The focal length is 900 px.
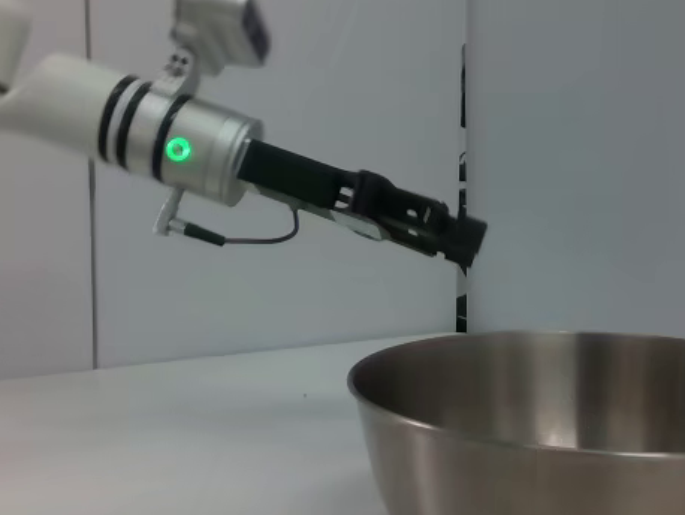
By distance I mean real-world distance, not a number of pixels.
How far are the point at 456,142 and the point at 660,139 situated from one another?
0.270 metres

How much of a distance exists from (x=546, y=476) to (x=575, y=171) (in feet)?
1.898

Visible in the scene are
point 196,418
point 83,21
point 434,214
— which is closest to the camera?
point 434,214

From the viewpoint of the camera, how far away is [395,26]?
2.997 feet

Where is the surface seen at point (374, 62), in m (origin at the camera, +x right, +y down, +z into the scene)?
(0.032, -0.197, 0.907)

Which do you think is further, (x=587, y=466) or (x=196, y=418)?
(x=196, y=418)

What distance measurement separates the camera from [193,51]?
534 millimetres

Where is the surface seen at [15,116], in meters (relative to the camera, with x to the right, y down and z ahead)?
(-0.182, -0.079, 0.515)

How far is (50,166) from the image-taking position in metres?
0.781

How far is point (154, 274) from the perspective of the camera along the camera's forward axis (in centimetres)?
82.9

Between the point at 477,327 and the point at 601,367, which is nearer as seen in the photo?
the point at 601,367

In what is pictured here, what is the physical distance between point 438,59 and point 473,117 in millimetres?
72

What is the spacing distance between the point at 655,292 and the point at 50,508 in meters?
0.498

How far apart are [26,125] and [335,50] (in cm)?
42.7

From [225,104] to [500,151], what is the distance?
0.284 m

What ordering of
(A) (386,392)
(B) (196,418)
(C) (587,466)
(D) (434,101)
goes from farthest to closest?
(D) (434,101) → (B) (196,418) → (A) (386,392) → (C) (587,466)

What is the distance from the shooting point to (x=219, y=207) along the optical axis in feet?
2.775

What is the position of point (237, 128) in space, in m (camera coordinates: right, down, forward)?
(-0.060, -0.073, 0.514)

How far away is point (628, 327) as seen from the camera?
77.8 centimetres

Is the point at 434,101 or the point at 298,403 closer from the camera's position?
the point at 298,403

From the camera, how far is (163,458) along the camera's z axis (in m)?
0.567

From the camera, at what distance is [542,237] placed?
87.2 cm

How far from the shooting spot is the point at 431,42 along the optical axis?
933mm
